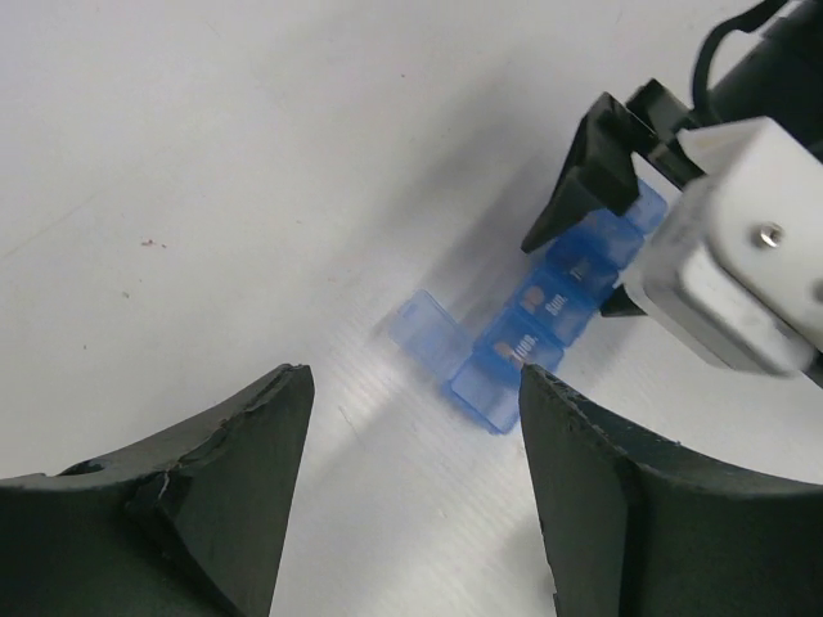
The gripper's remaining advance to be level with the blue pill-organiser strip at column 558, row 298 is 0.093 metres.
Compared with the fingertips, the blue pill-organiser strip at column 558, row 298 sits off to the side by 0.075 metres to the right.
